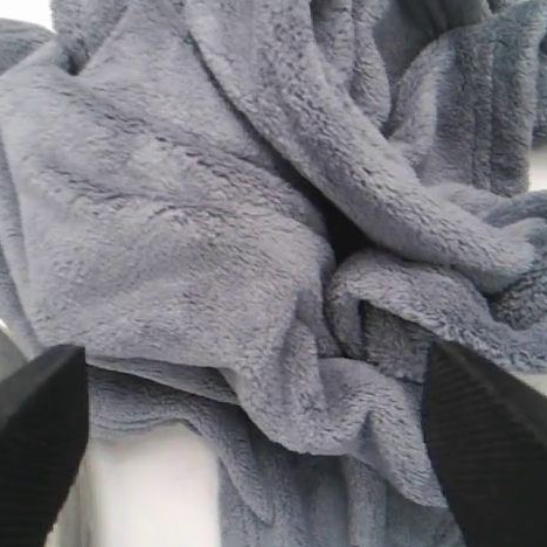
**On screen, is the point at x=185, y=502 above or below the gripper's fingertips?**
below

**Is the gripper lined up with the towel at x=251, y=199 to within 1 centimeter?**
nope

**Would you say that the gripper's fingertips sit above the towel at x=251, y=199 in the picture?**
nope

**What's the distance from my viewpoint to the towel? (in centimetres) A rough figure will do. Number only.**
18

